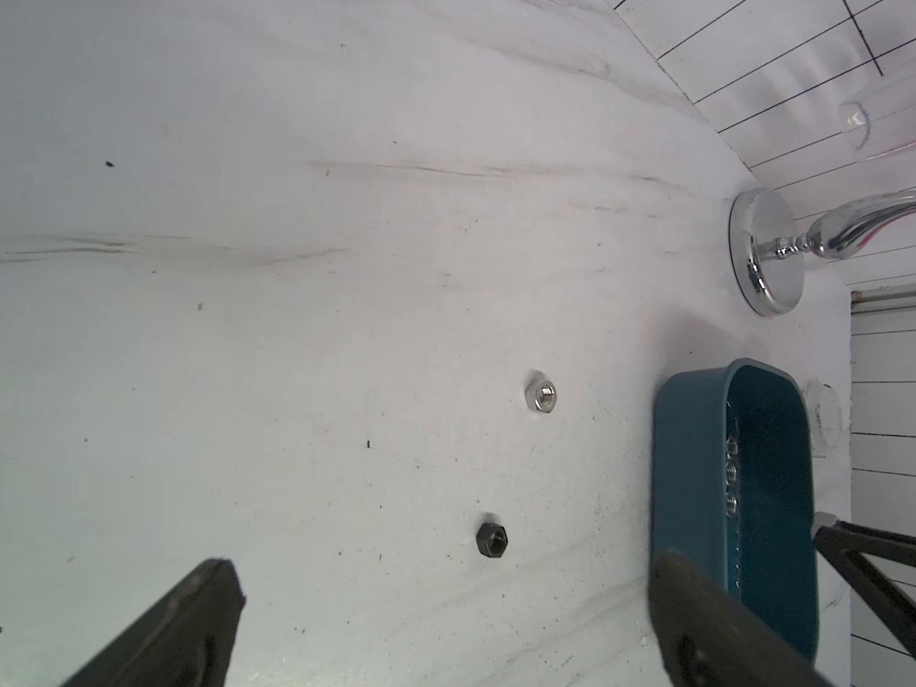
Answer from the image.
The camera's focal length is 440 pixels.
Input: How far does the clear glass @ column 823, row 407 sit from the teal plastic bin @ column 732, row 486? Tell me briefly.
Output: roughly 28.7 centimetres
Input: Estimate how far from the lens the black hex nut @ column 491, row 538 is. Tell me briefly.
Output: Its depth is about 28.6 centimetres.
